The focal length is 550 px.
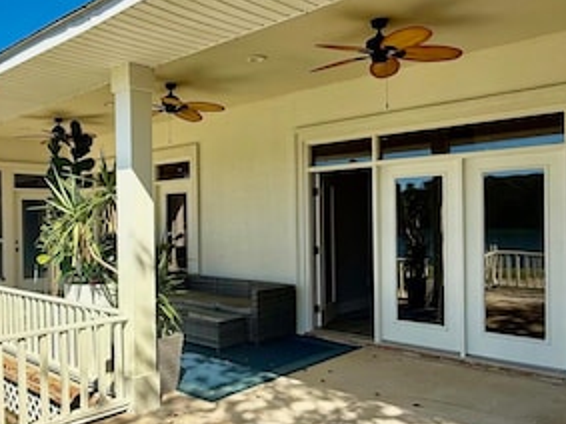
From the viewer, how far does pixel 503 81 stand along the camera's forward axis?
531 cm

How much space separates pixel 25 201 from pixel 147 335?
7078 millimetres

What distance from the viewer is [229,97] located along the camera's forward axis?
681 centimetres

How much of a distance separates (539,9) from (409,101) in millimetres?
1685

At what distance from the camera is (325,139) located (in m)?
6.59

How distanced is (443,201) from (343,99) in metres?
1.64

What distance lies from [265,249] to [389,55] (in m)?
3.46

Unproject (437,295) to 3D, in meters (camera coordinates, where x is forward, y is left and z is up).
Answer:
(5.85, -1.56, -0.86)

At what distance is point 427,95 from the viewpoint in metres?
5.79

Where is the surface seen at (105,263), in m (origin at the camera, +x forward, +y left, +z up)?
(4.84, 1.63, -0.46)

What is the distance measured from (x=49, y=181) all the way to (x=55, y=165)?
16.2 inches

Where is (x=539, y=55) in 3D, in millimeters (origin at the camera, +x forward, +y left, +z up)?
(5128, -2235, 1393)

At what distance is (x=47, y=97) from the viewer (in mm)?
5159

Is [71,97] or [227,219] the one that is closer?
[71,97]

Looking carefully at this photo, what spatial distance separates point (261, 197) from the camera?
7.15 meters

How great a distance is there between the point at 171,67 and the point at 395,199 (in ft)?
9.10

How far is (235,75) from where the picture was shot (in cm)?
580

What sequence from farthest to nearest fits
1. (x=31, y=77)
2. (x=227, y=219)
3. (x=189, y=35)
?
(x=227, y=219), (x=31, y=77), (x=189, y=35)

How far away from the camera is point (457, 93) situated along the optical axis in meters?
5.58

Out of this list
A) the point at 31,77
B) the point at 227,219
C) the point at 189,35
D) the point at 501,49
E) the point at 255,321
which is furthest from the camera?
the point at 227,219

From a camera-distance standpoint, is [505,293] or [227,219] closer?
[505,293]

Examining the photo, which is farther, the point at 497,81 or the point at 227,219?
the point at 227,219

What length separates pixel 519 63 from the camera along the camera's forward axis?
5.23 meters
